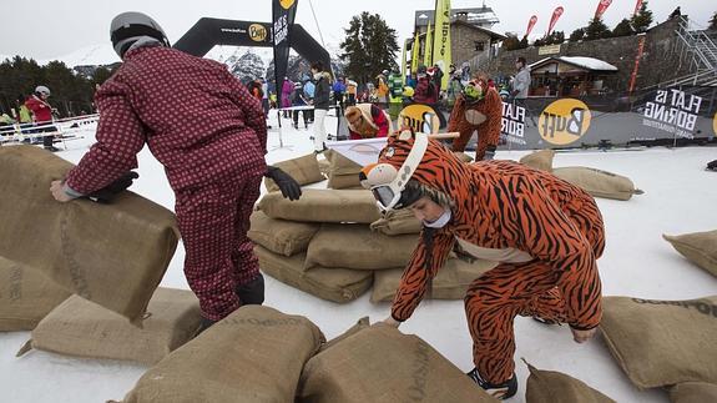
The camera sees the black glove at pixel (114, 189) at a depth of 170.9 cm.
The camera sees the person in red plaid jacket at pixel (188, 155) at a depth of 163.1 cm.
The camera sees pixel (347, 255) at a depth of 239.0 cm.
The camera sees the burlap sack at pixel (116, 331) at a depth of 196.2 cm.
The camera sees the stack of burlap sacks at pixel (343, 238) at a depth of 246.2 cm.
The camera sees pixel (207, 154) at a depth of 163.4 cm.
